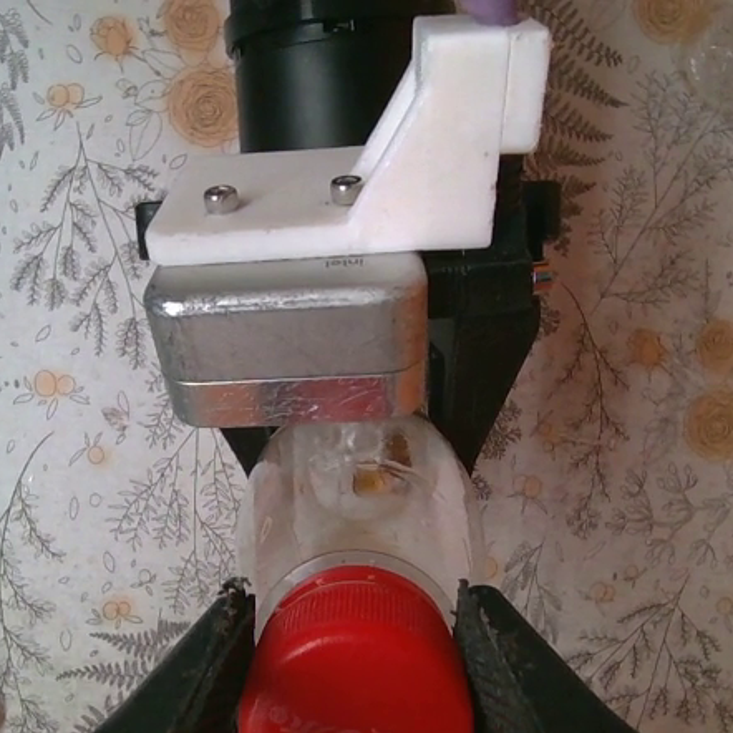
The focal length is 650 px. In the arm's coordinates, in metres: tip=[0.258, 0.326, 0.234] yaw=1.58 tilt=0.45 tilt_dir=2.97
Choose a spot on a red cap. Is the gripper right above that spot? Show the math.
Red cap: at (354, 705)
Going straight down, the gripper lands at: (351, 620)
Error right in the picture: about -0.002 m
Error up in the picture: about -0.004 m
Picture right, in the arm's axes = (cos(yaw), sin(yaw)) = (cos(1.58), sin(1.58)) = (-0.009, 1.000)
Picture up, in the arm's axes = (-sin(yaw), cos(yaw)) = (-1.000, -0.009)
Move = error right * picture right + error up * picture up = -0.002 * (-0.009, 1.000) + (-0.004) * (-1.000, -0.009) = (0.004, -0.002) m
Goal = tip + move = (0.258, 0.326) + (0.004, -0.002) = (0.262, 0.324) m
Length of the move = sqrt(0.004^2 + (-0.002)^2) = 0.004 m
Lined up (within 0.02 m)? 0.004 < 0.02, so yes
